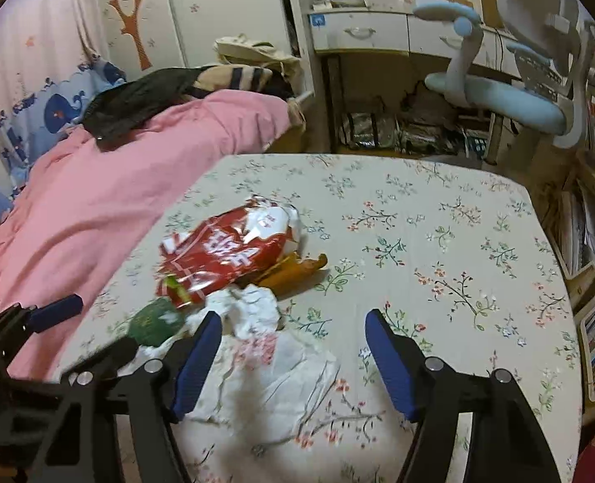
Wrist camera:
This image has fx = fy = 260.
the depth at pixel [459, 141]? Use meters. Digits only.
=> 1.109
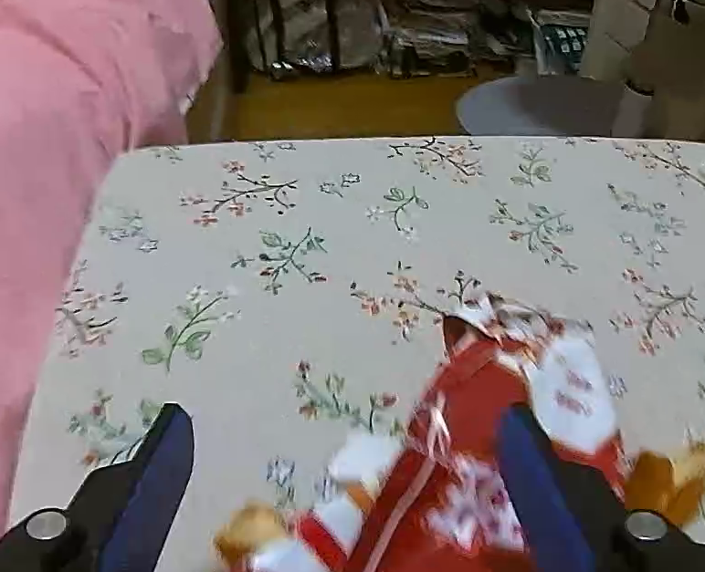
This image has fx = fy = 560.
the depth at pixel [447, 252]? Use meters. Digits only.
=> 0.250
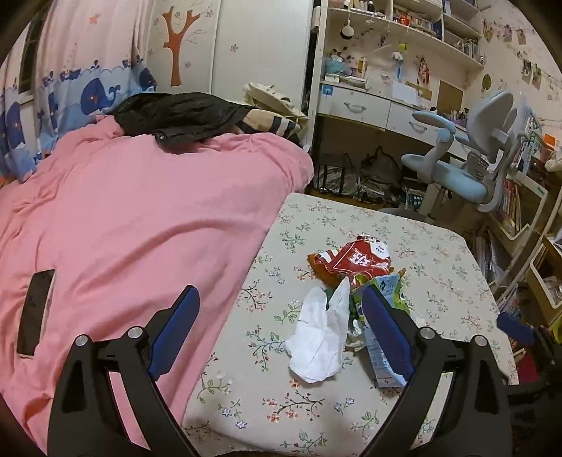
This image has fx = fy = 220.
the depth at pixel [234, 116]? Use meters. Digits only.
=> 0.686
